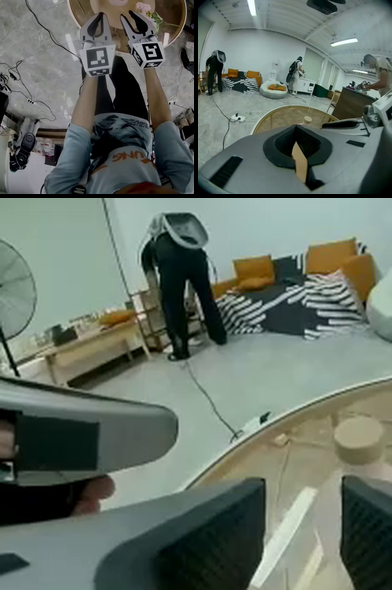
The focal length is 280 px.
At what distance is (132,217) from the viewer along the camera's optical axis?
9.491ft

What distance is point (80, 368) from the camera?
288.5 centimetres

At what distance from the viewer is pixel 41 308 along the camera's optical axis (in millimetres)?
2777

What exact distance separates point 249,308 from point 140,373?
1166 mm

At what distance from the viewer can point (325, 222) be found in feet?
6.976

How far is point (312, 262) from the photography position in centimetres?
231.8

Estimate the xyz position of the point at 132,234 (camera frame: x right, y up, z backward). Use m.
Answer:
(-0.798, 1.708, -2.942)

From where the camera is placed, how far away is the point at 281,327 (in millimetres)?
2307

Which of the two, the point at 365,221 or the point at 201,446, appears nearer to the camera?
the point at 201,446

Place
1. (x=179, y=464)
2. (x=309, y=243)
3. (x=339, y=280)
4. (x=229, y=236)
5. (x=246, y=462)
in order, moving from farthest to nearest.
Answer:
(x=229, y=236) > (x=309, y=243) > (x=339, y=280) > (x=179, y=464) > (x=246, y=462)

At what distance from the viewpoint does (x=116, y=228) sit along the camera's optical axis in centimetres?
290.6

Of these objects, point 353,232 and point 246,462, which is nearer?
point 246,462

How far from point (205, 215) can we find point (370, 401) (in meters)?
3.486

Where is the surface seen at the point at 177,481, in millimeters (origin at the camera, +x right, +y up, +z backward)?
(-78, -328, -1112)

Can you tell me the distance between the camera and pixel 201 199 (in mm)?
3003

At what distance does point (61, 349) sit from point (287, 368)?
178.5cm

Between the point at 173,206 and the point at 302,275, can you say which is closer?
the point at 302,275

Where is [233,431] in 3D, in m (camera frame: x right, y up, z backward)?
(0.157, -0.165, -1.254)

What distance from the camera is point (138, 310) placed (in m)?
3.166

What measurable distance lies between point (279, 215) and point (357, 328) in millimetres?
1557

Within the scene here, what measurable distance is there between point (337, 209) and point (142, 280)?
7.324ft

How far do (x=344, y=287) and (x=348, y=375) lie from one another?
944 mm

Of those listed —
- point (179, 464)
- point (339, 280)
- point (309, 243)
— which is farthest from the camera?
point (309, 243)
